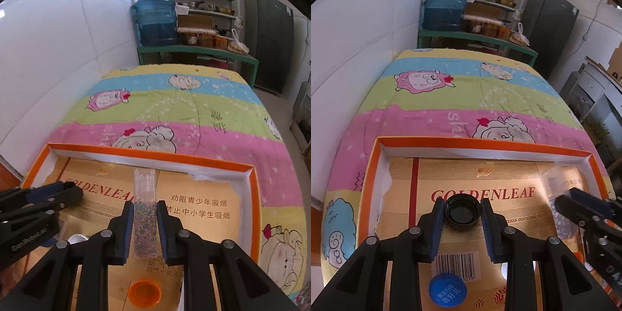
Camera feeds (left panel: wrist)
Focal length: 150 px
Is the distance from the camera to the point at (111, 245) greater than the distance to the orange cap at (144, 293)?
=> no
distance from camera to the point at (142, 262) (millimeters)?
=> Roughly 114 mm from the viewpoint.
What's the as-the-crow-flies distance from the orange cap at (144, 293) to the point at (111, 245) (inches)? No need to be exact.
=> 3 in or so.
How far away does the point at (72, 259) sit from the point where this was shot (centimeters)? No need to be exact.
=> Looks like 5 cm.
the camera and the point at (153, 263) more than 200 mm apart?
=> no
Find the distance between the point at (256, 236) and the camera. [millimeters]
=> The camera is 98 mm from the point at (256, 236).
